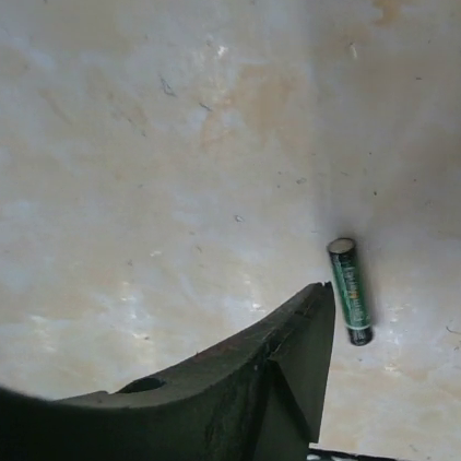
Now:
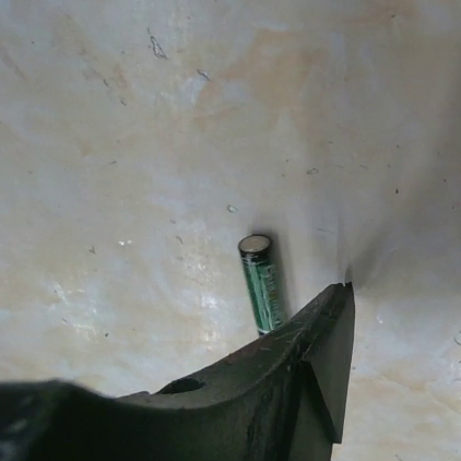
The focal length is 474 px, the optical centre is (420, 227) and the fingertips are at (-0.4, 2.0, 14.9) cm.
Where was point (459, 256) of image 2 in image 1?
[438, 248]
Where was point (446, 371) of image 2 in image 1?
[444, 359]
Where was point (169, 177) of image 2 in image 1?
[186, 195]
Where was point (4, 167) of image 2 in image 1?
[58, 196]
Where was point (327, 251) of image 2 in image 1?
[322, 251]
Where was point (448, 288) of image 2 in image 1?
[434, 280]
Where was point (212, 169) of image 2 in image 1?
[219, 186]
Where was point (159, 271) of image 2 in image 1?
[185, 278]
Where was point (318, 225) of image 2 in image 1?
[312, 228]
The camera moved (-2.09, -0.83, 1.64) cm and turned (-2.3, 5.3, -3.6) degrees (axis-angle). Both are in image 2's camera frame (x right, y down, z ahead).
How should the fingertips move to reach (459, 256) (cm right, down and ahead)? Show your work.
In image 1: (438, 248)
Lens distortion: small
Corrected for the turn = (438, 248) rotated by (2.3, -5.3, 3.6) degrees = (393, 229)
Parallax in x = 393 - 459 = -66 px
Pixels from centre = 393 - 420 = -27 px
Depth = (focal length * move right - pixels from centre * move ahead) / parallax = (474 * (-2.09) - (-27) * 1.64) / (-66) = (-990.66 - (-44.28)) / (-66) = -946.38 / (-66) = 14.3 cm
Right of the camera = (x - centre x) * depth / focal length = (459 - 420) * 14.3 / 474 = 1.2 cm
Down from the camera = (y - centre y) * depth / focal length = (256 - 227) * 14.3 / 474 = 0.9 cm
Offset = (right, down, depth) - fingertips = (1.2, 0.9, 14.3) - (-0.4, 2.0, 14.9) = (1.6, -1.1, -0.6) cm
Would the fingertips close on that exact spot? maybe
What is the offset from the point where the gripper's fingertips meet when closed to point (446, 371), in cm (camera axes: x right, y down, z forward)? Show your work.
In image 1: (444, 359)
Lens distortion: small
Corrected for the turn = (444, 359) rotated by (2.3, -5.3, 3.6) degrees = (392, 339)
Parallax in x = 392 - 446 = -54 px
Pixels from centre = 392 - 420 = -28 px
Depth = (focal length * move right - pixels from centre * move ahead) / parallax = (474 * (-2.09) - (-28) * 1.64) / (-54) = (-990.66 - (-45.92)) / (-54) = -944.74 / (-54) = 17.5 cm
Right of the camera = (x - centre x) * depth / focal length = (446 - 420) * 17.5 / 474 = 1.0 cm
Down from the camera = (y - centre y) * depth / focal length = (371 - 227) * 17.5 / 474 = 5.3 cm
Offset = (right, down, depth) - fingertips = (1.0, 5.3, 17.5) - (-0.4, 2.0, 14.9) = (1.4, 3.3, 2.6) cm
Would the fingertips close on that exact spot? no
